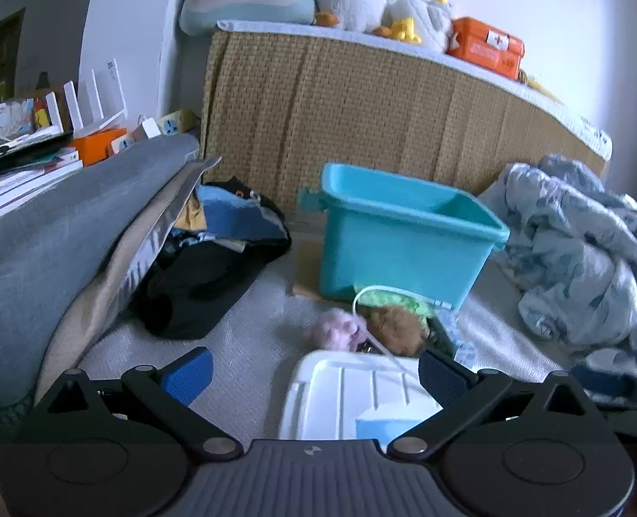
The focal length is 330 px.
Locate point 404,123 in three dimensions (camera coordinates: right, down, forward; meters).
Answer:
(0.184, -0.289, 0.641)

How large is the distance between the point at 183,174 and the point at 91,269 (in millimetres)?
239

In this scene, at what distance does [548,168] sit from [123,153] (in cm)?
80.7

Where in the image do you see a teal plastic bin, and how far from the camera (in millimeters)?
[407,237], 384 millimeters

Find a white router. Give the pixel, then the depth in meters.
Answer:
[97,101], 0.556 meters

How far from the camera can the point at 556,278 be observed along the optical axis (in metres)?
0.467

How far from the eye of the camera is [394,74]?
1.961 ft

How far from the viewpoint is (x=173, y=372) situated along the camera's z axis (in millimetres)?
96

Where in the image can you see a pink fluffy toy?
[337,330]

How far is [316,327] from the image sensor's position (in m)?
0.335

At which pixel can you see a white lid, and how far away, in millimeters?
(345, 393), 290 millimeters

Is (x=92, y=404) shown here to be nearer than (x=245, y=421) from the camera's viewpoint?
Yes

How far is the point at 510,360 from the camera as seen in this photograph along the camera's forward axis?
373 mm

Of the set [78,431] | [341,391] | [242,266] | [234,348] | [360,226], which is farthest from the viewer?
[242,266]

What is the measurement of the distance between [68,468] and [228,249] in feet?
1.426

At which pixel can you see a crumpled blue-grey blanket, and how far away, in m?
[582, 250], 0.397 m

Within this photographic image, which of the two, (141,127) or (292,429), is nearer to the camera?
(292,429)

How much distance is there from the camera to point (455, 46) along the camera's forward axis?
617 millimetres

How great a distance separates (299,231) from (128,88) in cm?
51.8

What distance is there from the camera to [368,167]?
2.210 ft

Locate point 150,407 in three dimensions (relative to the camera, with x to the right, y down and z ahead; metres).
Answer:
(-0.042, 0.037, 0.068)

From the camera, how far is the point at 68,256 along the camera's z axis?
239 millimetres

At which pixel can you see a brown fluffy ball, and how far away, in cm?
[396,323], 35.3 cm
